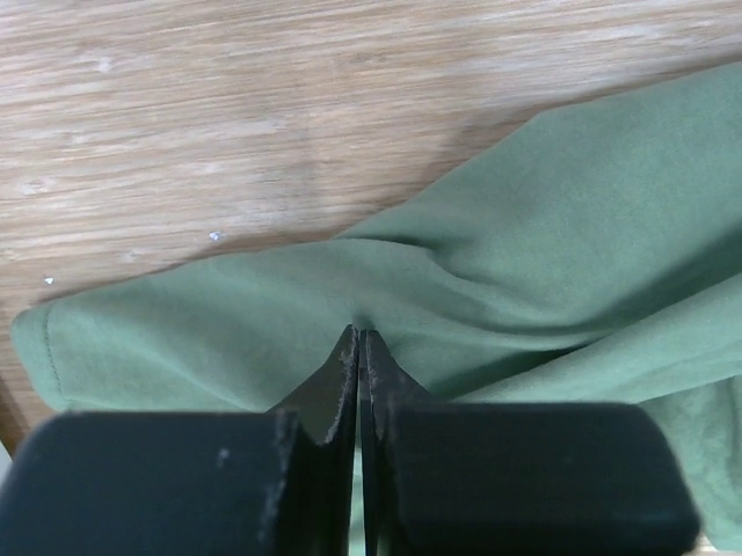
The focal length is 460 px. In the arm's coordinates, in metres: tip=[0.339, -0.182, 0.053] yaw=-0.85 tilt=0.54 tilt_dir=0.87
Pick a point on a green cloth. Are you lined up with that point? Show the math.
Green cloth: pixel (545, 231)
Where the gripper would land: (371, 292)
Gap right in the image ≈ 0.054 m
Gap up in the image ≈ 0.037 m
Image right, in the arm's axes = (cos(yaw), sin(yaw)) = (cos(-0.85), sin(-0.85)) = (0.660, -0.751)
Image up, in the arm's axes = (-sin(yaw), cos(yaw)) = (0.751, 0.660)
Move = gap right · image right + gap up · image up = 0.054 · (0.660, -0.751) + 0.037 · (0.751, 0.660) = (0.063, -0.016) m
Target = tip + move = (0.339, -0.182) + (0.063, -0.016) = (0.402, -0.198) m
Distance to move = √(0.063² + (-0.016)²) = 0.065 m
Lined up (within 0.02 m)? 0.065 ≥ 0.02, so no
